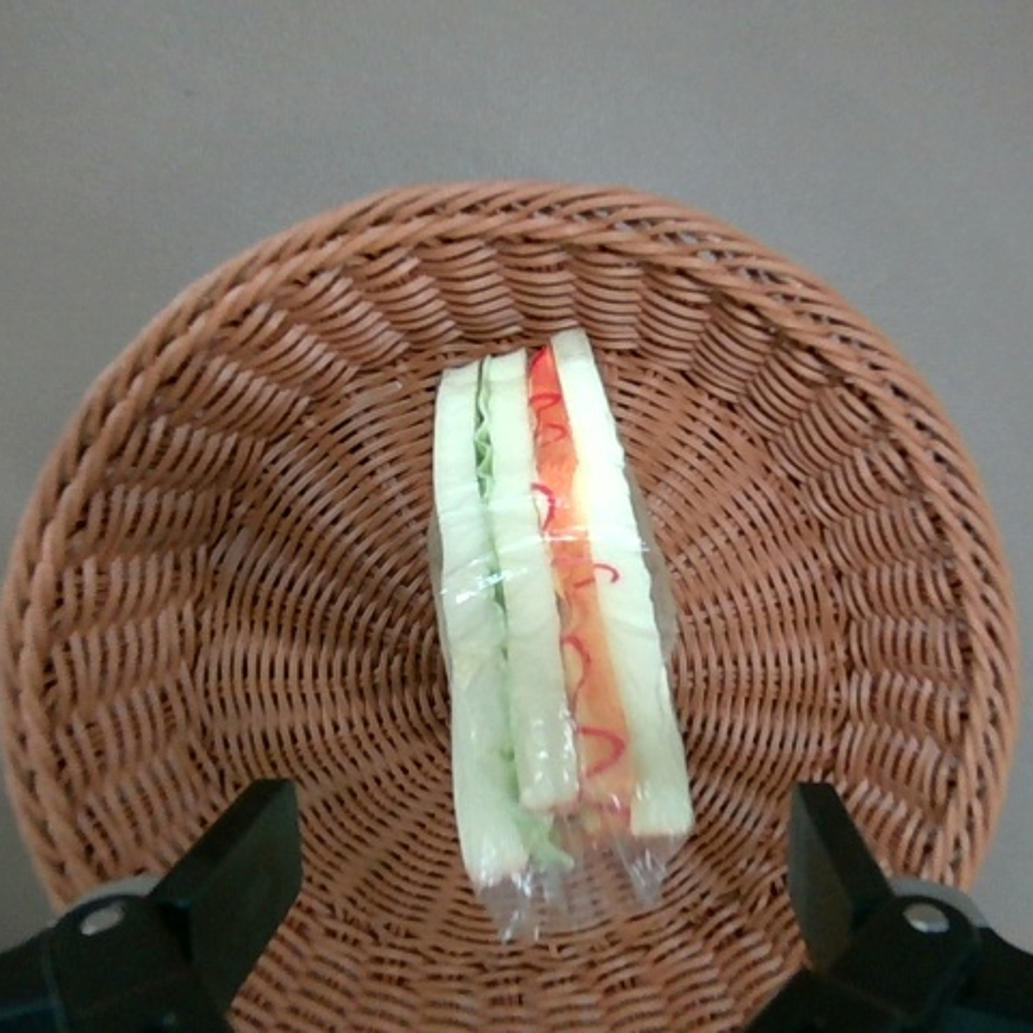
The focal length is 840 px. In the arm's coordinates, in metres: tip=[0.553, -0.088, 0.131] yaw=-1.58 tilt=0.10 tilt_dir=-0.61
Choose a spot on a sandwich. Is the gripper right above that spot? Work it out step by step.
Sandwich: at (552, 612)
Spot straight below the gripper: (551, 790)
Error right in the image ≈ 0.001 m
Error up in the image ≈ 0.031 m
Image right, in the arm's axes = (cos(yaw), sin(yaw)) = (cos(-1.58), sin(-1.58)) = (-0.009, -1.000)
Image up, in the arm's axes = (-sin(yaw), cos(yaw)) = (1.000, -0.009)
Move = error right × image right + error up × image up = 0.001 × (-0.009, -1.000) + 0.031 × (1.000, -0.009) = (0.031, -0.001) m
Target = tip + move = (0.553, -0.088) + (0.031, -0.001) = (0.584, -0.089) m
Length of the move = √(0.031² + (-0.001)²) = 0.031 m
Lined up (within 0.02 m)? 0.031 ≥ 0.02, so no
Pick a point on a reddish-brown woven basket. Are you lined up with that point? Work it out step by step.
Reddish-brown woven basket: at (199, 539)
Spot straight below the gripper: (551, 790)
Error right in the image ≈ -0.112 m
Error up in the image ≈ 0.042 m
Image right, in the arm's axes = (cos(yaw), sin(yaw)) = (cos(-1.58), sin(-1.58)) = (-0.009, -1.000)
Image up, in the arm's axes = (-sin(yaw), cos(yaw)) = (1.000, -0.009)
Move = error right × image right + error up × image up = -0.112 × (-0.009, -1.000) + 0.042 × (1.000, -0.009) = (0.043, 0.112) m
Target = tip + move = (0.553, -0.088) + (0.043, 0.112) = (0.596, 0.024) m
Length of the move = √(0.043² + 0.112²) = 0.120 m
Lined up (within 0.02 m)? 0.120 ≥ 0.02, so no
